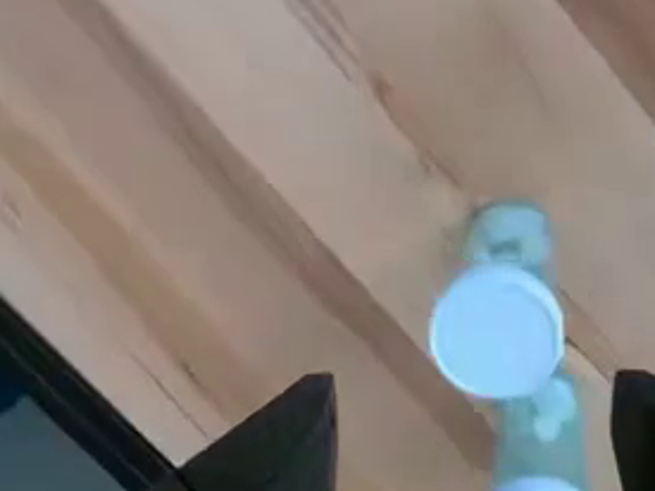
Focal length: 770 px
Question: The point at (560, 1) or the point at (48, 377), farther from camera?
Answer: Farther: the point at (48, 377)

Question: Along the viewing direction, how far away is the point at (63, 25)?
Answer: I'd say 216 mm.

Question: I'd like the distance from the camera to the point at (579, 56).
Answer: Estimated at 183 mm.

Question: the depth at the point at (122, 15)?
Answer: 211 mm or so.

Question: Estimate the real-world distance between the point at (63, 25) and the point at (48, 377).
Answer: My estimate is 111 mm.

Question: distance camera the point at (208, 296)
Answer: Maybe 232 mm.

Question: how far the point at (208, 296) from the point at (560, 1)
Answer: Approximately 128 mm.

